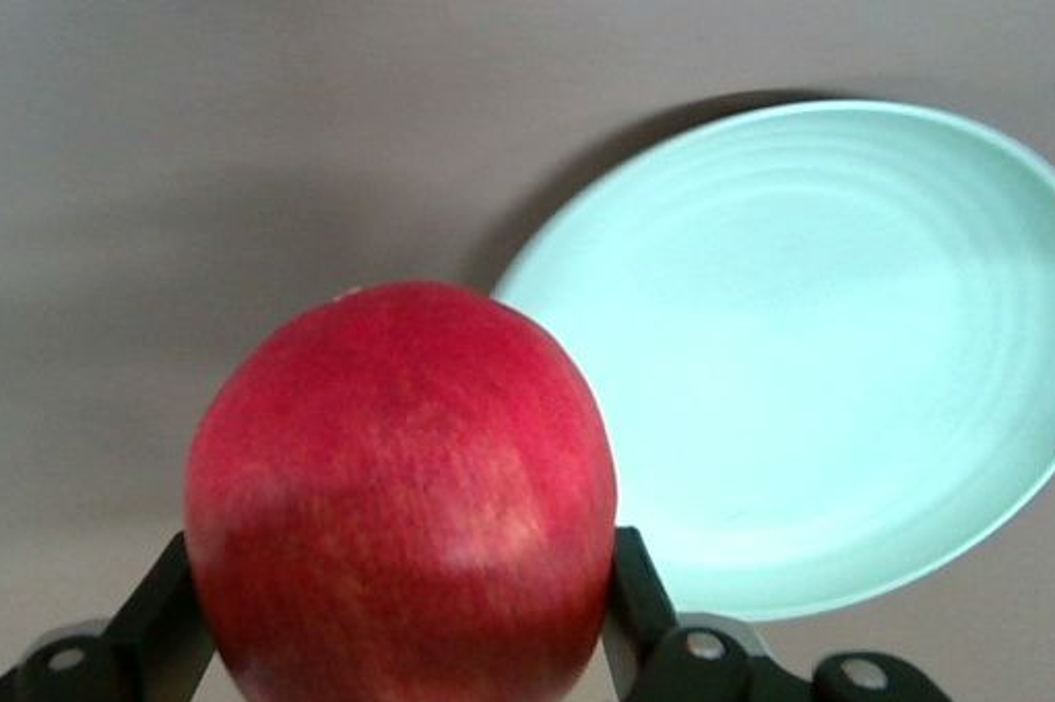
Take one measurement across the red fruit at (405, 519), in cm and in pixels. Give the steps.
Physical span ~ 6.9 cm
Endpoints: (186, 519), (614, 519)
Apparent span = 614 - 186 = 428 px
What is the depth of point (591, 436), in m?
0.13
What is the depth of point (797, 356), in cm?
29.7
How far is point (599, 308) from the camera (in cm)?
28.7
